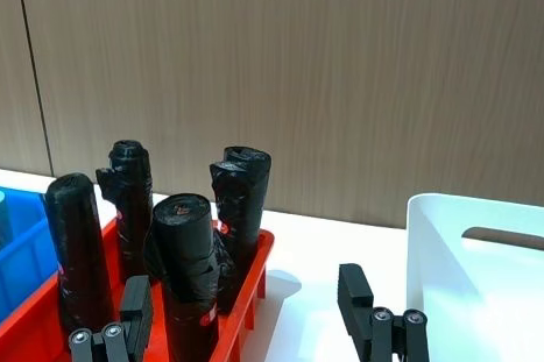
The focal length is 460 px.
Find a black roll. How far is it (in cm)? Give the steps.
Pixel: (85, 299)
Opposite edges: (57, 256), (103, 249)
Apparent span = √((103 − 57)² + (256 − 249)²) = 47 px
Physical span ≈ 3.7 cm
Depth = focal length × physical span ÷ apparent span = 460 × 3.7 ÷ 47 = 36.2 cm
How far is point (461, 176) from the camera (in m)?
0.558
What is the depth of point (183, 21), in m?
0.597
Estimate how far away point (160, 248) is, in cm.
32.8
